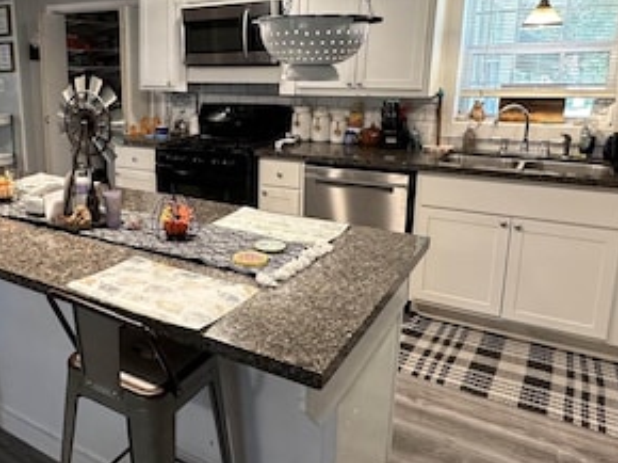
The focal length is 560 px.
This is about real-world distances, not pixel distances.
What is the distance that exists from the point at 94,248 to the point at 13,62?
4.25m

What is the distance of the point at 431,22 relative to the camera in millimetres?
3435

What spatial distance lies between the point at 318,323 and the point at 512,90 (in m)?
2.87

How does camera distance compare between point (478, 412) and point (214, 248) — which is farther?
point (478, 412)

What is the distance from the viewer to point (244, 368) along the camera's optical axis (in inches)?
63.2

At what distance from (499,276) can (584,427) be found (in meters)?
0.82

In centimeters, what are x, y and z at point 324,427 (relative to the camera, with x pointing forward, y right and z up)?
(156, 2, -50)

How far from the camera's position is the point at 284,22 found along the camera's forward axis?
1.35 metres

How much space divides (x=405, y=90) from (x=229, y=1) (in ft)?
4.42

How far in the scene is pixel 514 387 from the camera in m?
2.99

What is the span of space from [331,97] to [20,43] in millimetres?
3230

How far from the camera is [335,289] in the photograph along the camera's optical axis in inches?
62.6

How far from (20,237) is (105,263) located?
422mm

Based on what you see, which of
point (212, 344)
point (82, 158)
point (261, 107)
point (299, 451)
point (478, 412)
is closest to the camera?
point (212, 344)

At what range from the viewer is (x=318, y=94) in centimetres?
396

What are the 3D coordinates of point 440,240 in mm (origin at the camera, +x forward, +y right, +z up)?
(3400, 663, -27)

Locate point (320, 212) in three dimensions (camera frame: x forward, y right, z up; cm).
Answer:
(357, 3, 13)

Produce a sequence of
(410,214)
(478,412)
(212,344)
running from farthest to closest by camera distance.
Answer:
(410,214) > (478,412) > (212,344)

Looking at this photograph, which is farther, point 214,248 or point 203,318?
point 214,248

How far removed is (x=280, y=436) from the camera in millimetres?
1628

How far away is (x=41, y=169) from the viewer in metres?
5.24

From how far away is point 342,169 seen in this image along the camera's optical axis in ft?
11.3

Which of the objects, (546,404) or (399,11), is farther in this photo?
(399,11)
